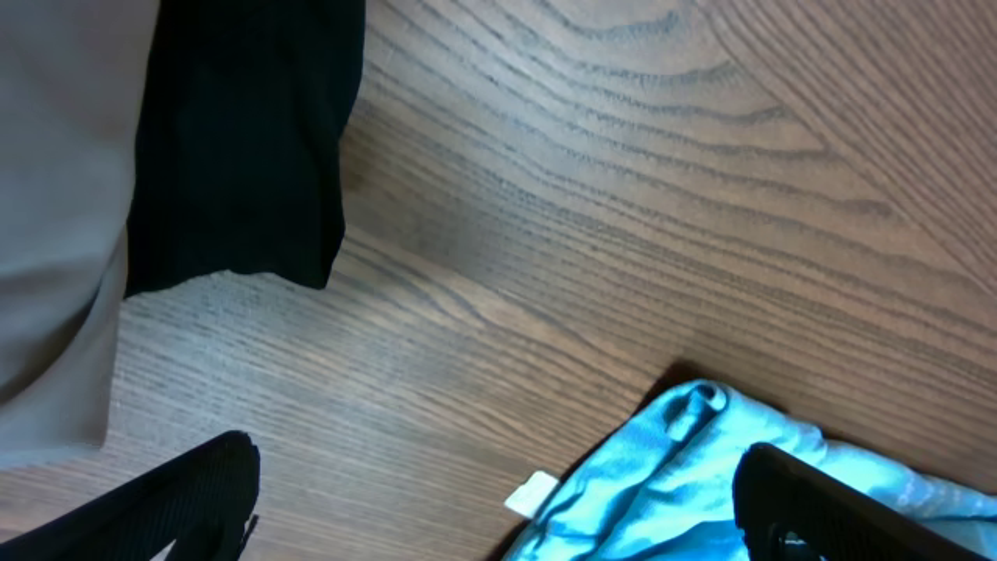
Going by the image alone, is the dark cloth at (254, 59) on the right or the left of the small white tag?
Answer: Left
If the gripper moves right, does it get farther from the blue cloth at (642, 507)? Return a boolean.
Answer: False
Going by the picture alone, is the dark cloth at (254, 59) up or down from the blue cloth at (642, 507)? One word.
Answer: Up
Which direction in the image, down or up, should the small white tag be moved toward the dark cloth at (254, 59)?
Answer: Up
